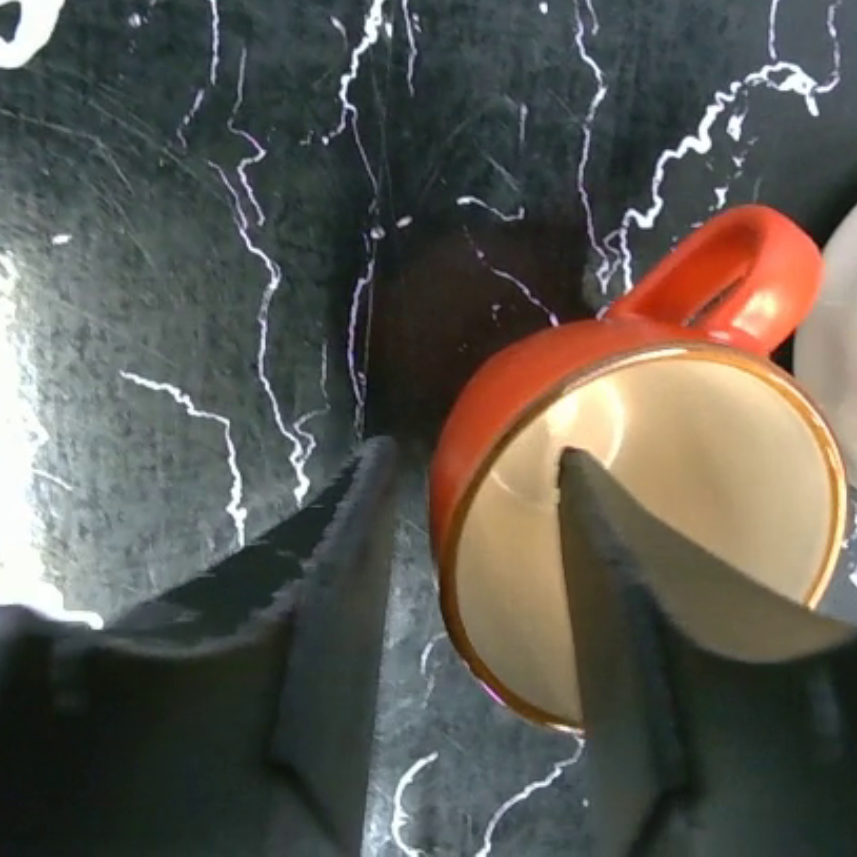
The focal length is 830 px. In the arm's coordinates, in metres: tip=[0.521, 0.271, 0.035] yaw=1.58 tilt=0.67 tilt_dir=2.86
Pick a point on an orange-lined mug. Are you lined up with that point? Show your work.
Orange-lined mug: at (666, 388)
Going straight down, the gripper lands at: (453, 434)
Gap right in the image ≈ 0.035 m
Gap up in the image ≈ 0.014 m
Image right, in the arm's axes = (cos(yaw), sin(yaw)) = (cos(1.58), sin(1.58)) = (-0.009, 1.000)
Image up, in the arm's axes = (-sin(yaw), cos(yaw)) = (-1.000, -0.009)
Move = gap right × image right + gap up × image up = 0.035 × (-0.009, 1.000) + 0.014 × (-1.000, -0.009) = (-0.014, 0.035) m
Goal = tip + move = (0.521, 0.271) + (-0.014, 0.035) = (0.507, 0.306) m
Length of the move = √((-0.014)² + 0.035²) = 0.038 m
Lined up (within 0.02 m)? 0.038 ≥ 0.02, so no
